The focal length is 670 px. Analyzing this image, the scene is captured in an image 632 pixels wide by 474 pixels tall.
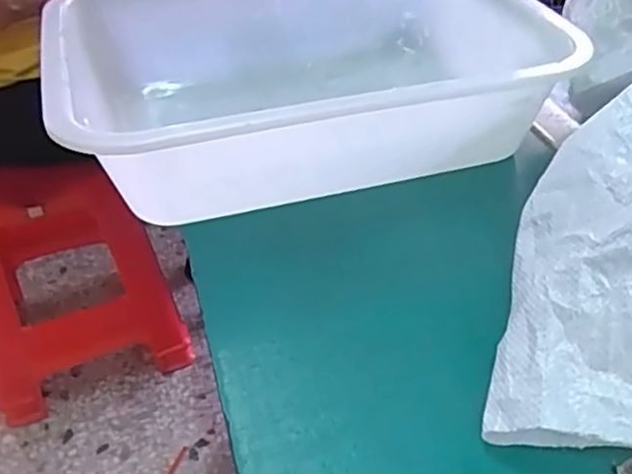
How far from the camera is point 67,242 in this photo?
145.6 centimetres

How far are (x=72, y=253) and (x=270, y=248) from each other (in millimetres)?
1382

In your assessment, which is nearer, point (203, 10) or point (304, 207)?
point (304, 207)

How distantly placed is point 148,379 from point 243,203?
100.0 cm

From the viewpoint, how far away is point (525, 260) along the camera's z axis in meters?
0.382

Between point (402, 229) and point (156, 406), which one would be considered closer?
point (402, 229)

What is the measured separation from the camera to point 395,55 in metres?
0.695

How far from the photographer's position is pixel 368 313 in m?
0.416

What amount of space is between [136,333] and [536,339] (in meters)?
1.041

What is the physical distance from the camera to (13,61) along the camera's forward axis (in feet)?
3.028

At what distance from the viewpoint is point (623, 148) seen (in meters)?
0.370

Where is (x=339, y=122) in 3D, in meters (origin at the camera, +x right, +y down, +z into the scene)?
(0.015, -0.070, 0.415)

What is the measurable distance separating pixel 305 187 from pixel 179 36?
27.4cm

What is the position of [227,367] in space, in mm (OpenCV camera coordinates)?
(-50, 74, 375)

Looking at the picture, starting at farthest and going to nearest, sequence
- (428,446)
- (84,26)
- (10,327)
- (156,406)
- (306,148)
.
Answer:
1. (156,406)
2. (10,327)
3. (84,26)
4. (306,148)
5. (428,446)

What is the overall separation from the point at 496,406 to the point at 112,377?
47.02 inches

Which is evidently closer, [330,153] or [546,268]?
[546,268]

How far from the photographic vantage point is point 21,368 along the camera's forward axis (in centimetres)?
122.7

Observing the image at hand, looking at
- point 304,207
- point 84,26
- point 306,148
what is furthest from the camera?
point 84,26

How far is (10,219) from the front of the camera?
108.9 cm

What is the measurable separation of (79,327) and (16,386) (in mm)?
170

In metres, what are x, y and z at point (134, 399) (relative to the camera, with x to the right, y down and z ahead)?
(-0.366, 0.330, 1.344)

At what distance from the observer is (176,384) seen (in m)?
1.369
